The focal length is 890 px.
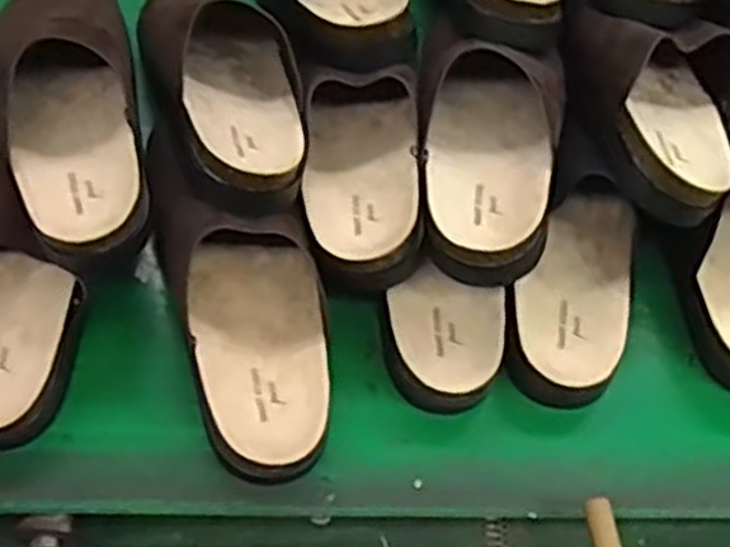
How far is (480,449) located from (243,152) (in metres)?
0.26

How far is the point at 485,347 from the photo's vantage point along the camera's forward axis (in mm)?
629

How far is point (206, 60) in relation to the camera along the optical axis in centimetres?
69.1

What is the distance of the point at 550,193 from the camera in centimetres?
61.0

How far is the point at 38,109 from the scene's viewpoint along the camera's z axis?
615 millimetres

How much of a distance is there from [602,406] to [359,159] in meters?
0.25

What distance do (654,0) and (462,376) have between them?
31.6cm

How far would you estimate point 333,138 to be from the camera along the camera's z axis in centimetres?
68.4

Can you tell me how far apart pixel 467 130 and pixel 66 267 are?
306 millimetres

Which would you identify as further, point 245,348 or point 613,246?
point 613,246

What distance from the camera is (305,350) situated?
608 mm

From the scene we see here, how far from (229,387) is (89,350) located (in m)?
0.11

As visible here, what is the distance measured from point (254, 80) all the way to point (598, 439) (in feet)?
1.21

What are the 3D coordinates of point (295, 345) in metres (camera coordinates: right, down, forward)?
(-0.049, 0.050, 0.616)

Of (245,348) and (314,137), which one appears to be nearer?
(245,348)

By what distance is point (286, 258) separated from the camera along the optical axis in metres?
0.65

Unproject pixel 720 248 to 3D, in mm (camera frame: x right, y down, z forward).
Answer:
(264, -19, 689)

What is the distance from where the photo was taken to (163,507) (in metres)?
0.57

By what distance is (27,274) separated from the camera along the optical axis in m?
0.62

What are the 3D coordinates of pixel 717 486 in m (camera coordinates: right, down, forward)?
(0.242, 0.147, 0.633)
